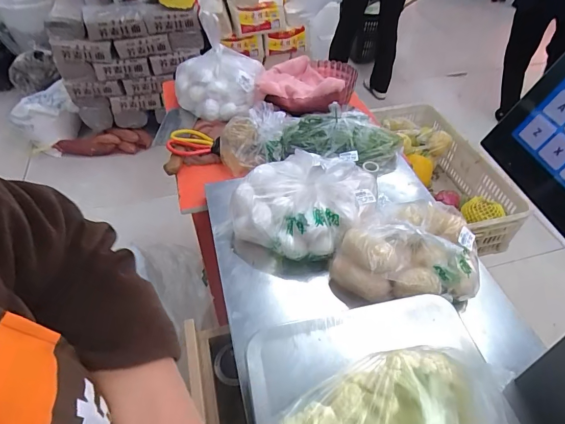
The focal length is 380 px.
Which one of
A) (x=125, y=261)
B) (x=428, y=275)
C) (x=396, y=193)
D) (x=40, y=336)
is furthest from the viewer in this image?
(x=396, y=193)

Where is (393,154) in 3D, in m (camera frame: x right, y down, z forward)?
(0.260, -0.135, 0.882)

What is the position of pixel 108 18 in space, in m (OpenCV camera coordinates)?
(-0.873, -0.975, 1.981)

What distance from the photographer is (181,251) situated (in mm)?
1093

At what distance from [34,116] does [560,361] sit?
8.870ft

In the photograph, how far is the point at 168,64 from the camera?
2.063m

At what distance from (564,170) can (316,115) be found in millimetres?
705

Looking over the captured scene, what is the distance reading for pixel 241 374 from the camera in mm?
545

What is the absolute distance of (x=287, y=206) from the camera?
2.168 ft

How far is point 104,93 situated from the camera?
2.129 meters

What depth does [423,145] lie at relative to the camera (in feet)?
4.542

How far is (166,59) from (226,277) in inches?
68.10

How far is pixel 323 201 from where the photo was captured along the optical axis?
693 mm

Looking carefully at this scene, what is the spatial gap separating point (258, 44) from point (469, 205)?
1486 millimetres

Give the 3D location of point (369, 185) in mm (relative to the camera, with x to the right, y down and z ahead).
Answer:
(166, -50, 720)

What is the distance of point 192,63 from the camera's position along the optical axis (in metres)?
1.094

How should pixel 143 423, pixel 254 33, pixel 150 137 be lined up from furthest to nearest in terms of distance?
pixel 150 137
pixel 254 33
pixel 143 423

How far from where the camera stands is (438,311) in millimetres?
538

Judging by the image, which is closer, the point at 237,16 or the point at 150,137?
the point at 237,16

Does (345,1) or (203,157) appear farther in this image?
(345,1)

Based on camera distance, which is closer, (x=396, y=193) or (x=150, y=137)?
(x=396, y=193)

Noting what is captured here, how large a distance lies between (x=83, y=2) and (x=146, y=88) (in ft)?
1.709

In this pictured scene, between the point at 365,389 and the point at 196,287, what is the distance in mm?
776
